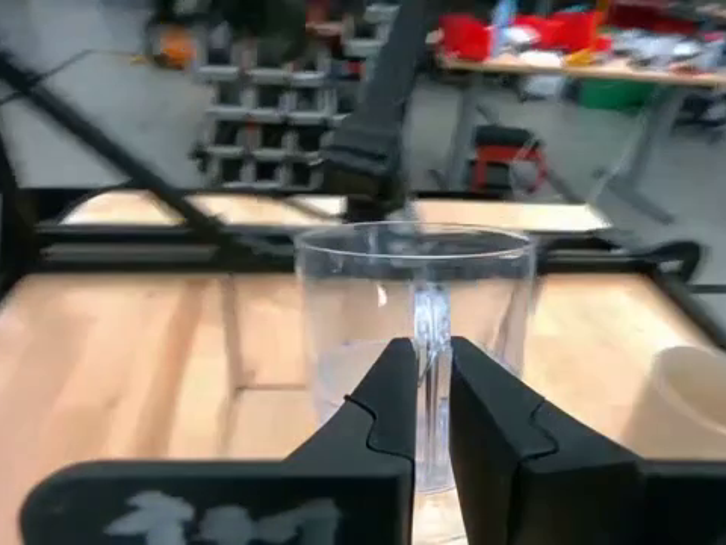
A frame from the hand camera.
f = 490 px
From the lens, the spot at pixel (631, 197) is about 282 centimetres away.
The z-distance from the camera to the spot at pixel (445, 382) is 9 centimetres.
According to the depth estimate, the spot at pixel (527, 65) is 203 centimetres from the camera.
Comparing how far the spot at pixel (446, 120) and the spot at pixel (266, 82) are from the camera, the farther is the spot at pixel (446, 120).
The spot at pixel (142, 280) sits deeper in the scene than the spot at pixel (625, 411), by 9 centimetres.
